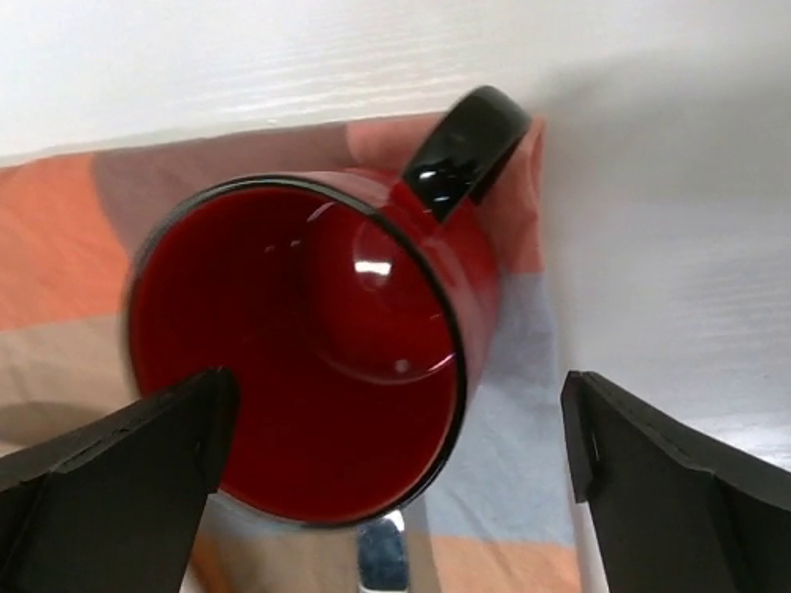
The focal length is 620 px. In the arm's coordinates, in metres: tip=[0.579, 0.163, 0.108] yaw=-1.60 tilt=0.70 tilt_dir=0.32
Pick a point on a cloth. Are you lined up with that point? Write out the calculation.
Cloth: pixel (18, 254)
Spot straight below the gripper: (463, 315)
Error right in the image ≈ -0.190 m
Error up in the image ≈ 0.014 m
Image right, in the arm's axes = (cos(yaw), sin(yaw)) = (cos(-1.60), sin(-1.60)) = (-0.029, -1.000)
Image up, in the arm's axes = (-sin(yaw), cos(yaw)) = (1.000, -0.029)
Move = error right × image right + error up × image up = -0.190 × (-0.029, -1.000) + 0.014 × (1.000, -0.029) = (0.020, 0.190) m
Target = tip + move = (0.579, 0.163) + (0.020, 0.190) = (0.599, 0.353) m
Length of the move = √(0.020² + 0.190²) = 0.191 m
Lined up (within 0.02 m)? 0.191 ≥ 0.02, so no
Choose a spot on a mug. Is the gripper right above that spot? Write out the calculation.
Mug: pixel (338, 287)
Spot straight below the gripper: (463, 315)
Error right in the image ≈ -0.044 m
Error up in the image ≈ 0.009 m
Image right, in the arm's axes = (cos(yaw), sin(yaw)) = (cos(-1.60), sin(-1.60)) = (-0.029, -1.000)
Image up, in the arm's axes = (-sin(yaw), cos(yaw)) = (1.000, -0.029)
Move = error right × image right + error up × image up = -0.044 × (-0.029, -1.000) + 0.009 × (1.000, -0.029) = (0.010, 0.044) m
Target = tip + move = (0.579, 0.163) + (0.010, 0.044) = (0.589, 0.207) m
Length of the move = √(0.010² + 0.044²) = 0.045 m
Lined up (within 0.02 m)? 0.045 ≥ 0.02, so no
